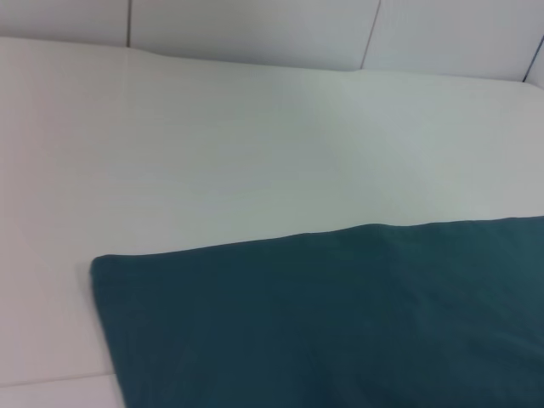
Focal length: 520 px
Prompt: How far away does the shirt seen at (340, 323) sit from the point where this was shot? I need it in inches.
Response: Close to 14.4in.

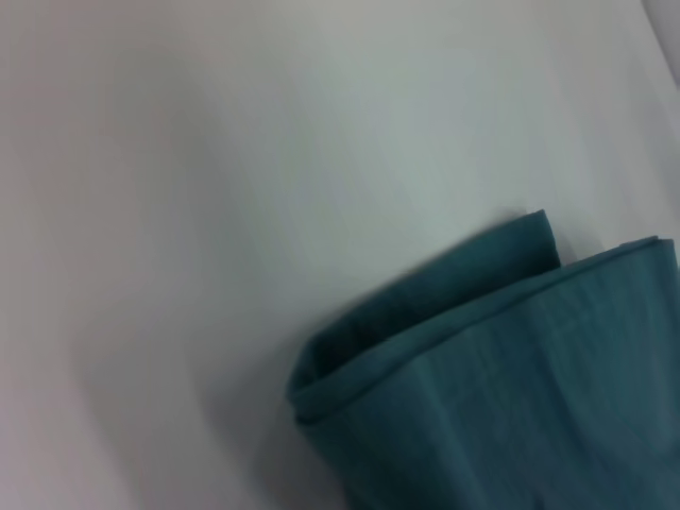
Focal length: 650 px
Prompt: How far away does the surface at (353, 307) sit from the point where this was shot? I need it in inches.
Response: Close to 9.1in.

